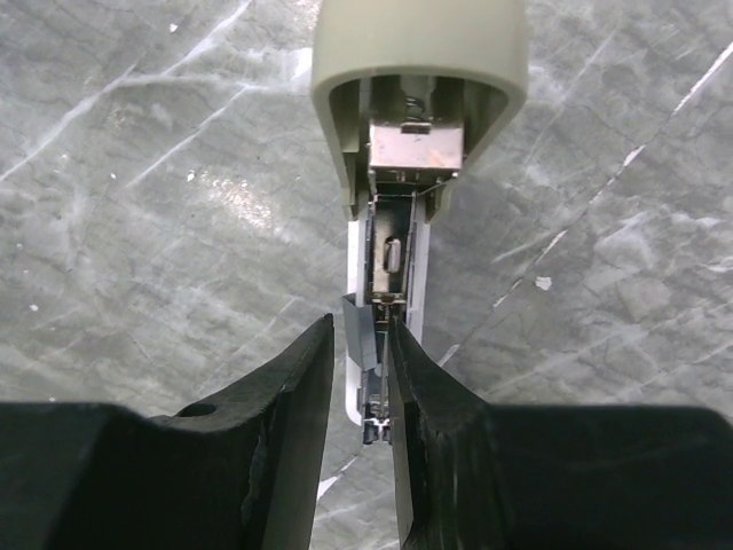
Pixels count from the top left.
> Tell me which of the opened cream plastic stapler at <418, 69> and the spot at <115, 303> is more distant from the lens.
Of the opened cream plastic stapler at <418, 69> and the spot at <115, 303>, the more remote from the camera is the spot at <115, 303>.
> The spot at <422, 371> or the spot at <255, 434>: which one is nearer the camera?
Out of the spot at <422, 371> and the spot at <255, 434>, closest to the camera is the spot at <255, 434>.
> What depth does the camera see the spot at <479, 194> at, in cm?
The distance between the lens and the spot at <479, 194> is 17.0 cm.
